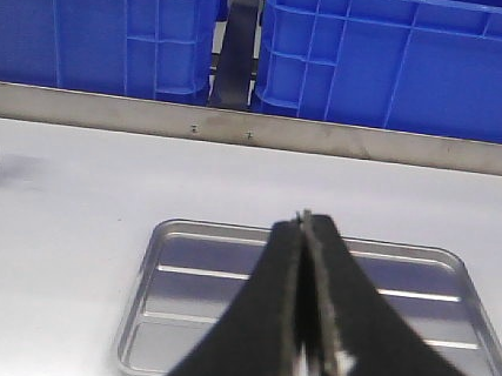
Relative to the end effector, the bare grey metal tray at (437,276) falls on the right.
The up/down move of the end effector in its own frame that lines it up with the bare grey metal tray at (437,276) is 20.5 centimetres down.
